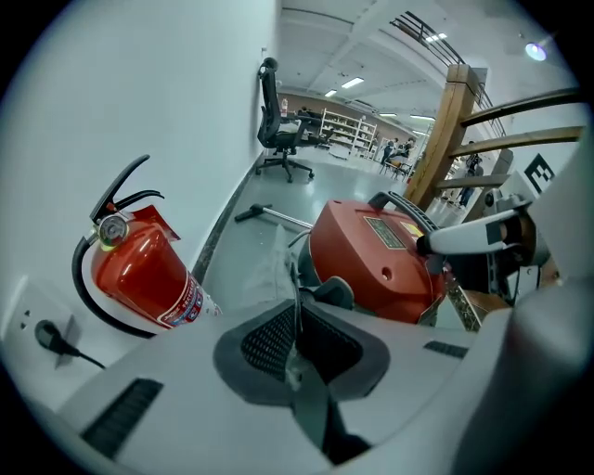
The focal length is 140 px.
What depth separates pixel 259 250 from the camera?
0.65 m

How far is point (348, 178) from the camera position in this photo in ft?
6.39

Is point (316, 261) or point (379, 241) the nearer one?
point (379, 241)

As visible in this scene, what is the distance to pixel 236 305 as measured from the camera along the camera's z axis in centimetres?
44.0

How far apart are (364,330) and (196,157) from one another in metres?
0.59

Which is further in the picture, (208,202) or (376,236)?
(208,202)

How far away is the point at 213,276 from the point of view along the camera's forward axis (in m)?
0.51

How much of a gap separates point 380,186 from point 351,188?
88.5cm

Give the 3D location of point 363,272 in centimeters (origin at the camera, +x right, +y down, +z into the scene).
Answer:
(5.9, 3.4, 11.3)

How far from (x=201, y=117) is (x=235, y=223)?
54.3cm

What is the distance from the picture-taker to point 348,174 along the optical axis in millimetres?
2119

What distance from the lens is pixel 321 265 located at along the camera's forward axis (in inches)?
6.49

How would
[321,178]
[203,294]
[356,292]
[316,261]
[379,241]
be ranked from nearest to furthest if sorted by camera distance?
1. [356,292]
2. [379,241]
3. [316,261]
4. [203,294]
5. [321,178]

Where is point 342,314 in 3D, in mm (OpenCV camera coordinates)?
(29, 51, 77)

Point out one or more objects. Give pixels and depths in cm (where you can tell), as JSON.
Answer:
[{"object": "wall", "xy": [139, 92]}, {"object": "dust bag", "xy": [273, 267]}, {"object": "office chair", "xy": [278, 124], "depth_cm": 104.4}]

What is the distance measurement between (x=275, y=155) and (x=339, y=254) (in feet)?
5.89

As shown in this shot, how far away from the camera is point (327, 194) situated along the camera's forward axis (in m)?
1.31

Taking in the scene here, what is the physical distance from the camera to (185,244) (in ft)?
1.26
